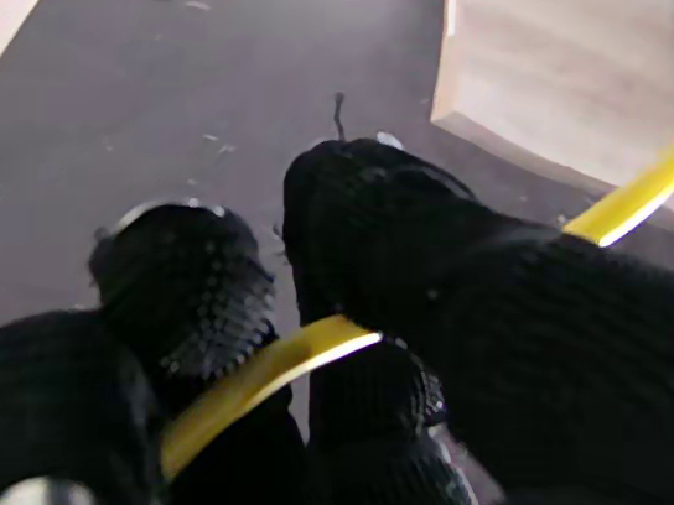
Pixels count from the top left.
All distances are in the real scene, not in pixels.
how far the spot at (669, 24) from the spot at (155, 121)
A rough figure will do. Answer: 0.86 m
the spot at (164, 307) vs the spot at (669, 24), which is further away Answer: the spot at (669, 24)
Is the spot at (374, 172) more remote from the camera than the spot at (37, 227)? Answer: no
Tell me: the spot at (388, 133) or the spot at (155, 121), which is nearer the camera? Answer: the spot at (155, 121)
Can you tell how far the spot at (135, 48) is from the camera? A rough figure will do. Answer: 0.65 m
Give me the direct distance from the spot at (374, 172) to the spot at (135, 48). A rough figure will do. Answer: 0.63 m
